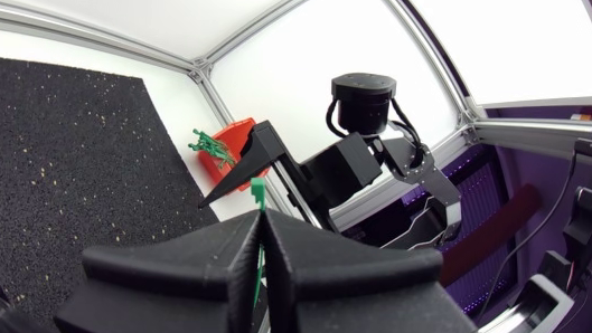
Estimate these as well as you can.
* **pixel (188, 225) depth estimate:** 41.6 cm.
* **depth reading for pixel (287, 208):** 88.9 cm.
* **pixel (78, 38) camera distance:** 31.5 cm.
* **pixel (339, 257) range from camera:** 4.9 cm.
* **distance camera to pixel (94, 138):** 29.4 cm.
* **pixel (217, 5) camera depth:** 59.0 cm.
